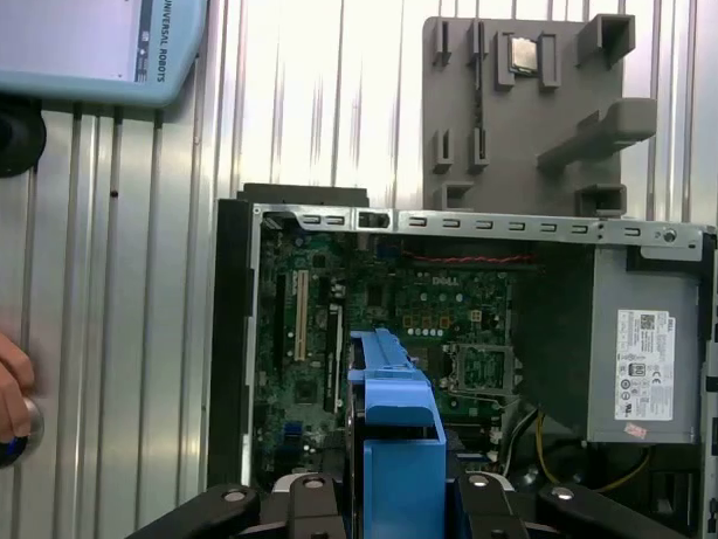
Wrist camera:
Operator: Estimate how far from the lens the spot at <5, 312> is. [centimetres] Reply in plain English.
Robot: 46 cm from the camera.
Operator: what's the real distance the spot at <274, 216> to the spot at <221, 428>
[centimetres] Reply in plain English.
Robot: Estimated: 14 cm.
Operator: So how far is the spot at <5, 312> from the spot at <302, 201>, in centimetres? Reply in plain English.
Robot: Estimated: 35 cm.
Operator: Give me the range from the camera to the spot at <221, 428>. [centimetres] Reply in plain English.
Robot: 29 cm from the camera.
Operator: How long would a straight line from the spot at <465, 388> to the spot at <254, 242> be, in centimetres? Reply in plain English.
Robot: Straight line: 27 cm.
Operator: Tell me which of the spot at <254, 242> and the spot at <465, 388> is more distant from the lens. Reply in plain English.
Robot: My answer is the spot at <465, 388>.
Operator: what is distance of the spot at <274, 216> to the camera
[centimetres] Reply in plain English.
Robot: 33 cm from the camera.
